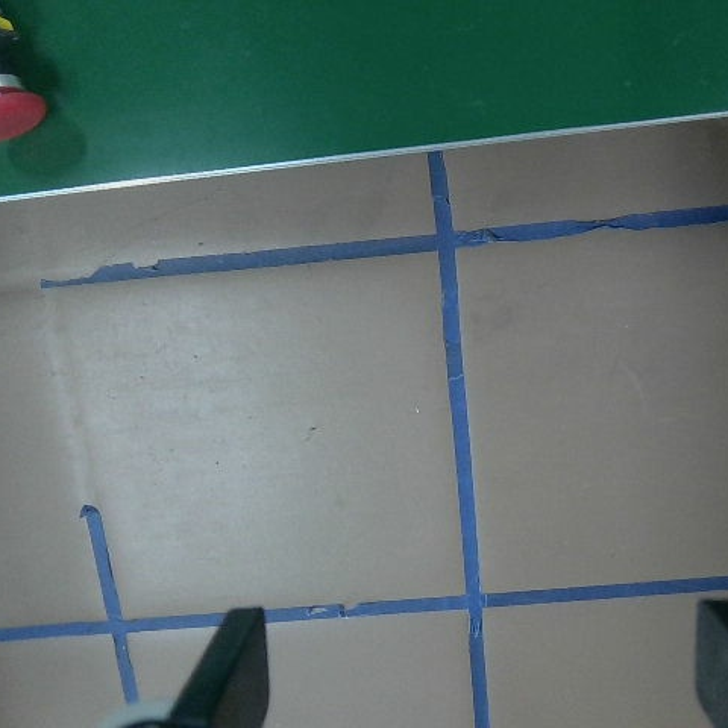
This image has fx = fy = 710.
For the next grasp on the red button at (2, 114), shift left or shift right?
Left
Along the approach vector, what's the offset from the TCP to the red button at (2, 114) in centimetres?
About 18.6 cm
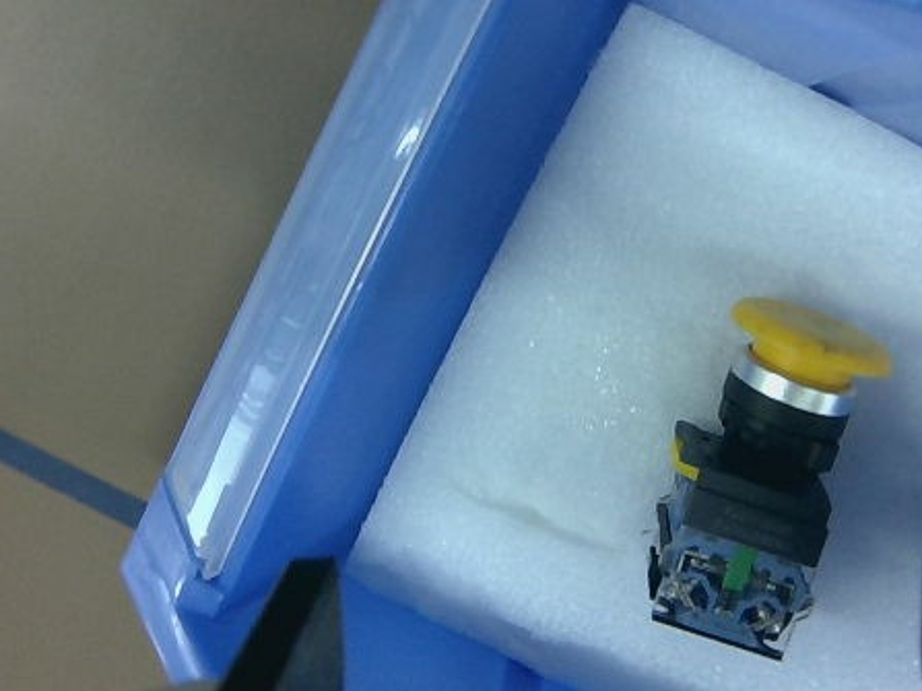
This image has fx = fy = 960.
For the next grasp on the yellow button at (799, 343), shift left or shift right?
Right
Along the approach vector, what's the offset from the TCP to the yellow button at (799, 343) in centimetres?
About 5.7 cm
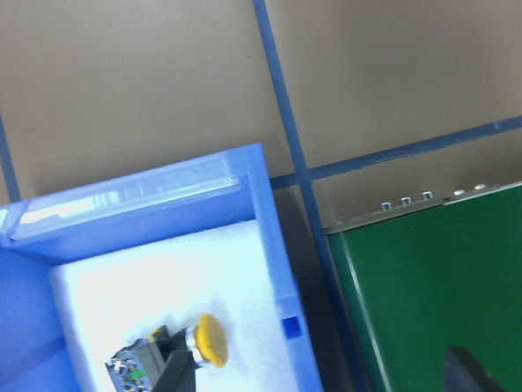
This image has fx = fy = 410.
For the next grasp on the yellow button at (209, 334), shift left or shift right?
Left
Along the approach vector, what's the offset from the TCP to the yellow button at (209, 334) in centimetres?
About 11.9 cm
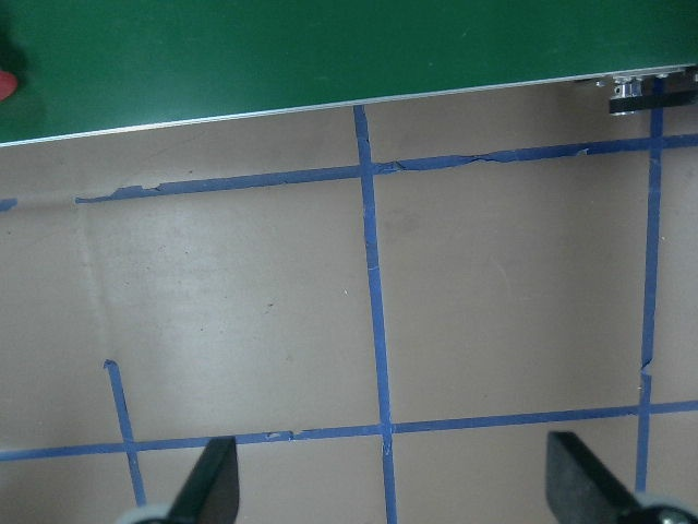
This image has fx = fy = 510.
For the next grasp on the red button at (8, 81), shift left or shift right?
Left
Along the approach vector, what's the offset from the TCP to the red button at (8, 81) in centimetres?
About 19.3 cm
